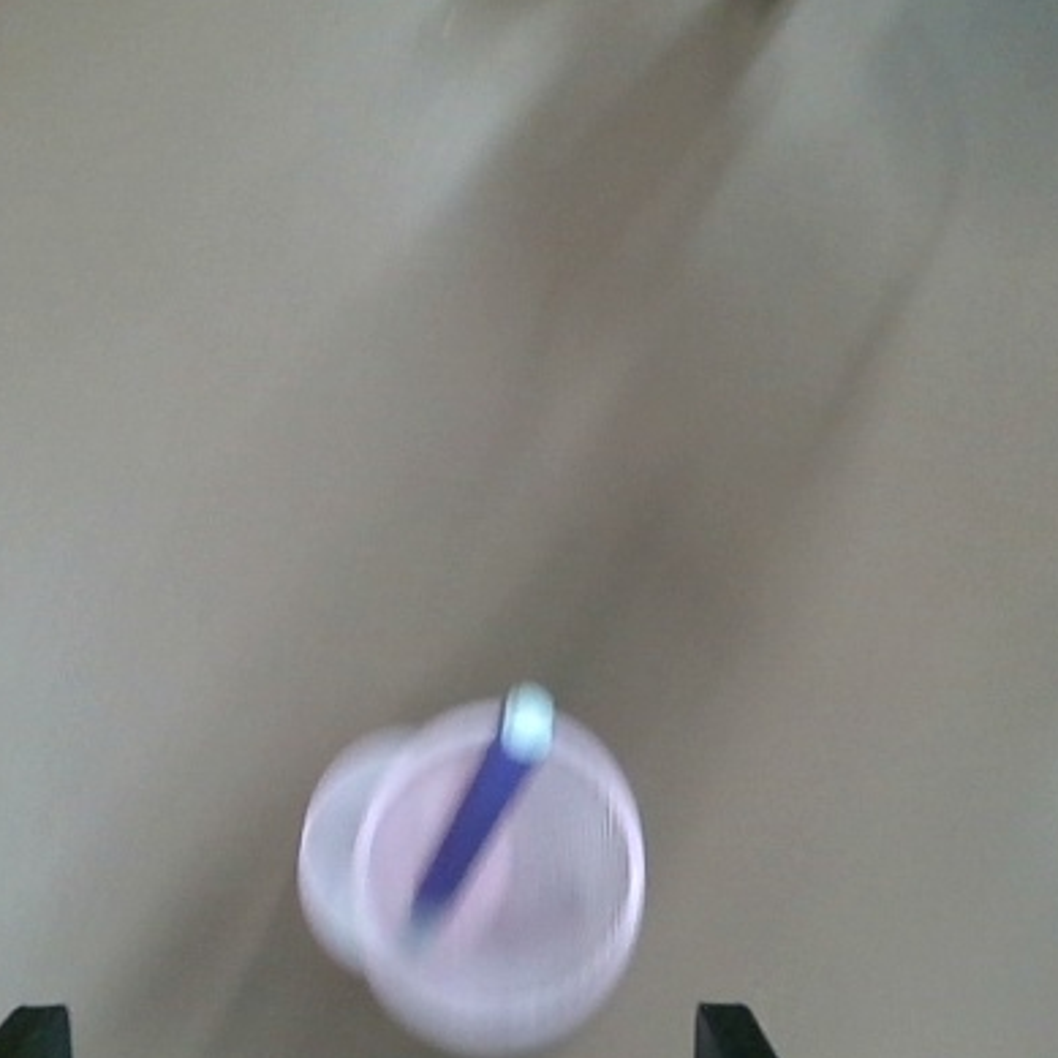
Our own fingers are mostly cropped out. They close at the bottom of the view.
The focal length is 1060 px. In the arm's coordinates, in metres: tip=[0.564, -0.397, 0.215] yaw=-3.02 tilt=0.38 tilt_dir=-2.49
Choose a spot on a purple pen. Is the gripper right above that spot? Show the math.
Purple pen: at (474, 820)
Spot straight below the gripper: (225, 868)
Offset right in the picture ≈ 0.067 m
Offset up in the picture ≈ 0.019 m
Picture right, in the arm's axes = (cos(yaw), sin(yaw)) = (cos(-3.02), sin(-3.02)) = (-0.993, -0.121)
Picture up, in the arm's axes = (-sin(yaw), cos(yaw)) = (0.121, -0.993)
Move = offset right × picture right + offset up × picture up = 0.067 × (-0.993, -0.121) + 0.019 × (0.121, -0.993) = (-0.064, -0.027) m
New position = tip + move = (0.564, -0.397) + (-0.064, -0.027) = (0.500, -0.424) m
Distance to move = √((-0.064)² + (-0.027)²) = 0.069 m
Lined up (within 0.02 m)? 0.069 ≥ 0.02, so no
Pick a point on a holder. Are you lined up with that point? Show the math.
Holder: at (564, 917)
Spot straight below the gripper: (225, 868)
Offset right in the picture ≈ 0.123 m
Offset up in the picture ≈ -0.024 m
Picture right, in the arm's axes = (cos(yaw), sin(yaw)) = (cos(-3.02), sin(-3.02)) = (-0.993, -0.121)
Picture up, in the arm's axes = (-sin(yaw), cos(yaw)) = (0.121, -0.993)
Move = offset right × picture right + offset up × picture up = 0.123 × (-0.993, -0.121) + (-0.024) × (0.121, -0.993) = (-0.125, 0.009) m
New position = tip + move = (0.564, -0.397) + (-0.125, 0.009) = (0.439, -0.388) m
Distance to move = √((-0.125)² + 0.009²) = 0.125 m
Lined up (within 0.02 m)? 0.125 ≥ 0.02, so no
